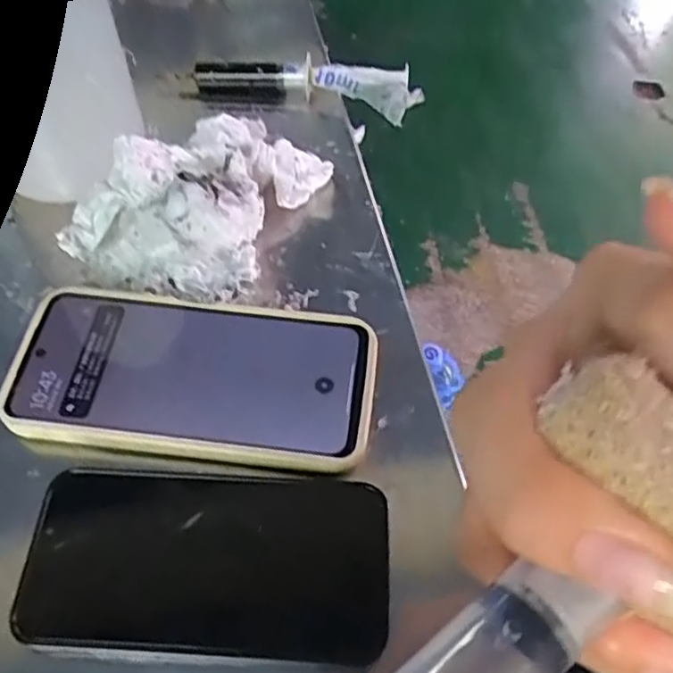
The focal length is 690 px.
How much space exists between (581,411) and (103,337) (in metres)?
0.285

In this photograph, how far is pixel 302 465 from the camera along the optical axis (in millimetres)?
312

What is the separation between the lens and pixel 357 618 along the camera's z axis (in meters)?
0.274

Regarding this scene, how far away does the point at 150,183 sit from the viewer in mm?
358

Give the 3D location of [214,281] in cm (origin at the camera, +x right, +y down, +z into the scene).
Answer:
(-6.5, -2.9, 37.2)

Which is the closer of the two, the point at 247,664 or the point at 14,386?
the point at 247,664

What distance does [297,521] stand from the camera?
0.294 m

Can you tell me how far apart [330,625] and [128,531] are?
0.094 m

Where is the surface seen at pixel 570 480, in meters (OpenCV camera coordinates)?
(0.035, 0.022, 0.104)

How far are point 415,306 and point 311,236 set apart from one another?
35.52 inches

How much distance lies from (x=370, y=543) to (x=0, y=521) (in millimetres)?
165

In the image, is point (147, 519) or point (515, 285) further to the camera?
point (515, 285)

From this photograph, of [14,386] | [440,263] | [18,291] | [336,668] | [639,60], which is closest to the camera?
[336,668]

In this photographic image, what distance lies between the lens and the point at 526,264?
133.5 cm

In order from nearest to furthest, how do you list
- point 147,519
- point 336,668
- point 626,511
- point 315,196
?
point 626,511, point 336,668, point 147,519, point 315,196

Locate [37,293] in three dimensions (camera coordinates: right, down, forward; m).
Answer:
(-0.163, -0.023, 0.376)

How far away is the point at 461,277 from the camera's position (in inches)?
51.43

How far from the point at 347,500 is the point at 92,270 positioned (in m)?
0.193

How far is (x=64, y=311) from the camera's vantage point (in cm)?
35.2

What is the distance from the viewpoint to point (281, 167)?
39.0cm

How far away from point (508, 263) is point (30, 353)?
44.23 inches

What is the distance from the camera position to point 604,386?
0.345ft

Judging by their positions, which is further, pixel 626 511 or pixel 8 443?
pixel 8 443
